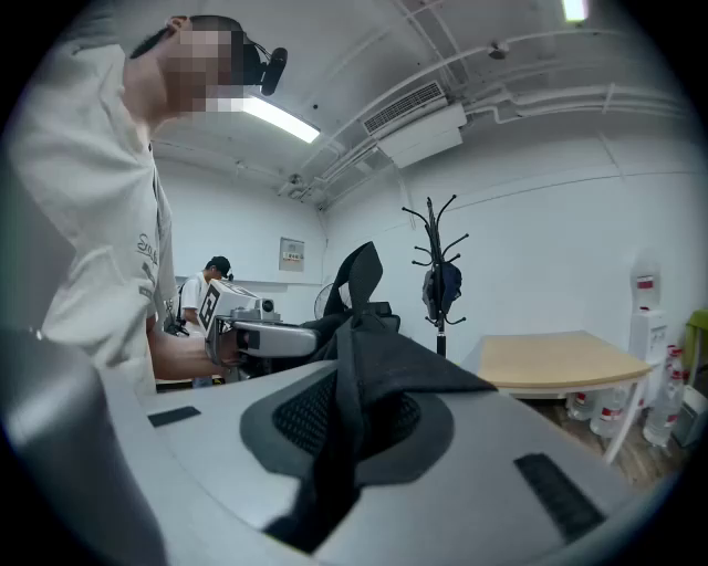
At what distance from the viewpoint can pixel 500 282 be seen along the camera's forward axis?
1328mm

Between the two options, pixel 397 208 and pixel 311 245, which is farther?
pixel 311 245

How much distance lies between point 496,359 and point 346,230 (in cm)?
255.5

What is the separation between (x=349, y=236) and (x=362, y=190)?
0.764m

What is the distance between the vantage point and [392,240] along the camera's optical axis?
2165mm

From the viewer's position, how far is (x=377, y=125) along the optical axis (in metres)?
1.333

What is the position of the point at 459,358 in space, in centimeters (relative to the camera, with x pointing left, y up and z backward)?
(-113.8, -86.4, -155.3)

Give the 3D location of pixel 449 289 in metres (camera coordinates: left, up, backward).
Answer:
(-0.473, -0.047, -0.773)

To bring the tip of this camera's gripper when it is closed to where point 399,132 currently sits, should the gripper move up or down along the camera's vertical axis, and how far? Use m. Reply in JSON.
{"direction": "up", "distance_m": 1.556}

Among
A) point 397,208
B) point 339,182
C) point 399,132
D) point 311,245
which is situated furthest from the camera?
point 311,245

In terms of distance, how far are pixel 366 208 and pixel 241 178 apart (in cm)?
197.9

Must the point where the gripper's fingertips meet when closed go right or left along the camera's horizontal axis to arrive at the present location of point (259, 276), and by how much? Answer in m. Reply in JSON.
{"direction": "left", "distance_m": 1.369}

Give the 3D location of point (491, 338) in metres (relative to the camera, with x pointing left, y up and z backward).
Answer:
(-1.292, -0.561, -1.277)

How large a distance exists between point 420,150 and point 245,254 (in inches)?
102.51

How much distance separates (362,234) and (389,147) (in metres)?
1.261

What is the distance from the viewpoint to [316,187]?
99.13 inches

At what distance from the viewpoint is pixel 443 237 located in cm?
172.0

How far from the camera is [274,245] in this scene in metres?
2.412

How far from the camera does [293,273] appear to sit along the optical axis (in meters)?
2.623

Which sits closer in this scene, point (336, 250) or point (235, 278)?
point (235, 278)

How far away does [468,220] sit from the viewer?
1522 mm

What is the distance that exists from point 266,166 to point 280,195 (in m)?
0.545

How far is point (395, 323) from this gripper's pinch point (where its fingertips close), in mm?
1730

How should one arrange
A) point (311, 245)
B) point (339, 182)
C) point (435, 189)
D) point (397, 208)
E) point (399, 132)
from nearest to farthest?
point (399, 132), point (435, 189), point (397, 208), point (339, 182), point (311, 245)

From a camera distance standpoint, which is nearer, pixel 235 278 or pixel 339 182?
pixel 235 278

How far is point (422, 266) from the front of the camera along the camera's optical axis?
1.906 m

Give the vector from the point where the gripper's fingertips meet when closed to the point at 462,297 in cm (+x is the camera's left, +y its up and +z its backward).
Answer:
(-113.9, -13.9, -147.2)
